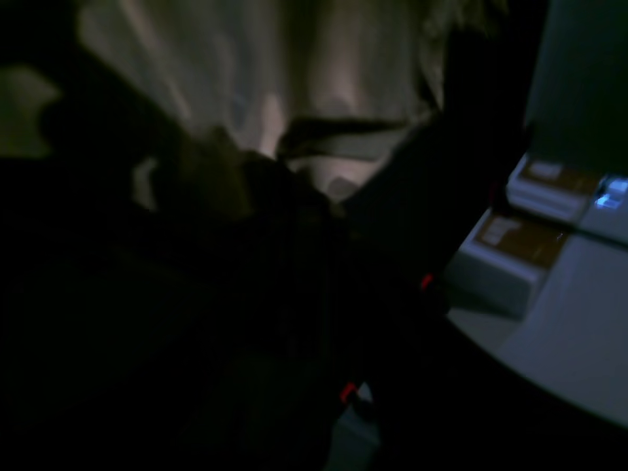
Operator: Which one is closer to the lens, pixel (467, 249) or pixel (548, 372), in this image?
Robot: In the depth comparison of pixel (467, 249) and pixel (548, 372), the closer one is pixel (548, 372).
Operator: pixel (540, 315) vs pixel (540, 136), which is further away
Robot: Between pixel (540, 315) and pixel (540, 136), the one lying at greater depth is pixel (540, 315).
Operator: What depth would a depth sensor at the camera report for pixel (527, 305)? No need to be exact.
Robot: The distance between the camera and pixel (527, 305) comes out to 1.7 metres.
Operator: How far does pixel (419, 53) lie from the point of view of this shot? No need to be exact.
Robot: From the viewpoint of this photo, pixel (419, 53) is 0.3 metres away.
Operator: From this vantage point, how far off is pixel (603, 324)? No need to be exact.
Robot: Pixel (603, 324) has a depth from the camera of 1.6 metres.
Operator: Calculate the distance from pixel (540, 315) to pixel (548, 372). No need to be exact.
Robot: Straight-line distance, pixel (540, 315) to pixel (548, 372): 0.3 metres.
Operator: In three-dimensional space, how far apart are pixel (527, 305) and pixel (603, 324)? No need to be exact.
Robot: The Euclidean distance from pixel (527, 305) to pixel (603, 324) measures 0.3 metres.
